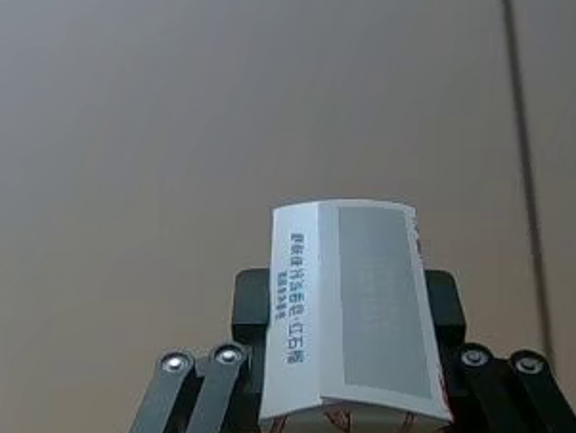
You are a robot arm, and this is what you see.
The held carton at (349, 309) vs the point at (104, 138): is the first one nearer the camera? Yes
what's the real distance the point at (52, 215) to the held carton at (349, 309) 33.0 cm
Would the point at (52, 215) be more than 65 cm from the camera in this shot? No
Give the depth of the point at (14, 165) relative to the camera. 44.5 cm
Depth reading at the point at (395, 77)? 41.8 cm
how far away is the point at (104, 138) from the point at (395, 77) 17.1 cm
